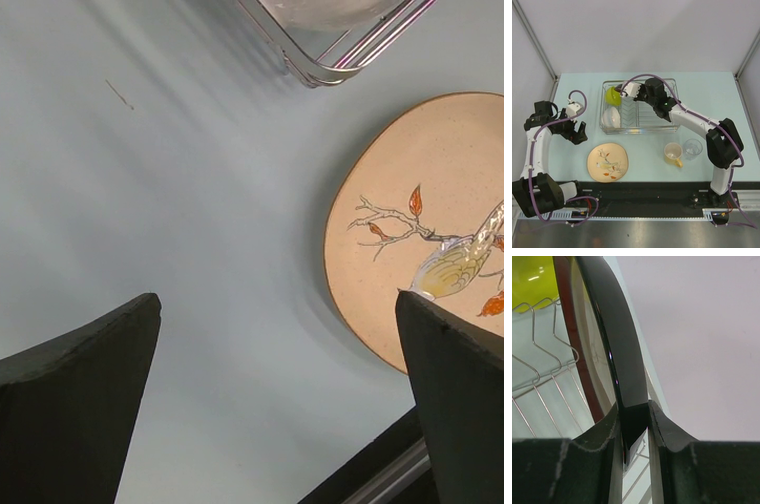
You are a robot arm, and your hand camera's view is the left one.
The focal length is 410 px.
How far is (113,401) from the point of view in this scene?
112 mm

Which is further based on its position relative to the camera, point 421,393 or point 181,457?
point 181,457

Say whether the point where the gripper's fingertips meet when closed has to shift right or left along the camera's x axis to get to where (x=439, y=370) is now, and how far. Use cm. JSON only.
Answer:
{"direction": "right", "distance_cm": 4.1}

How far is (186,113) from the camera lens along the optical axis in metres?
0.275

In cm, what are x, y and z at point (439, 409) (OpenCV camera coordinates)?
(5.1, 4.3, 10.7)

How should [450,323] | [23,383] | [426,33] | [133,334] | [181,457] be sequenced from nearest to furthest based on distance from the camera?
1. [23,383]
2. [450,323]
3. [133,334]
4. [426,33]
5. [181,457]

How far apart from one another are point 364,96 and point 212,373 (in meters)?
0.222

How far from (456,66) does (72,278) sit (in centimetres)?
30.2

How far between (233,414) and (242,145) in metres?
0.193

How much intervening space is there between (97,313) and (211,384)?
0.309ft

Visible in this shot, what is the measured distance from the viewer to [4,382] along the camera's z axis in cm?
7.6

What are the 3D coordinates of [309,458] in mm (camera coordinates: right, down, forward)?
(44, 158, 309)

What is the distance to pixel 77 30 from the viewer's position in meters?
0.267

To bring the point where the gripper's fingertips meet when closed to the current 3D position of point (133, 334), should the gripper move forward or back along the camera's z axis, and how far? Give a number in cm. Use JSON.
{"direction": "back", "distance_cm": 2.1}

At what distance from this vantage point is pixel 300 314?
0.967 feet

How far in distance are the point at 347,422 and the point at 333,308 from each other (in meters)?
0.091

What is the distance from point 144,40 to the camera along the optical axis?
0.881ft

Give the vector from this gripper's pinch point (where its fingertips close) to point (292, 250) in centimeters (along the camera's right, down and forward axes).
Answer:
(2.0, -2.0, 14.0)

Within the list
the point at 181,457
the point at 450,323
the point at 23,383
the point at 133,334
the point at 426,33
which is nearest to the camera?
the point at 23,383

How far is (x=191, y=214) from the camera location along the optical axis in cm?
28.4

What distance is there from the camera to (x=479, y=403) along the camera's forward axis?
0.279ft

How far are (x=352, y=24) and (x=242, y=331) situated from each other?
20.2cm

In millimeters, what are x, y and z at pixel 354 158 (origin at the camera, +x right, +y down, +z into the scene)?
(71, -65, 282)

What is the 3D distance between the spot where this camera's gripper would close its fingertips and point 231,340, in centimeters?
15.5

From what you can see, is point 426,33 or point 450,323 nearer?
point 450,323

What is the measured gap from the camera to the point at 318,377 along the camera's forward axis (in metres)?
0.301

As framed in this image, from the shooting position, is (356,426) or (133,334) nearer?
(133,334)
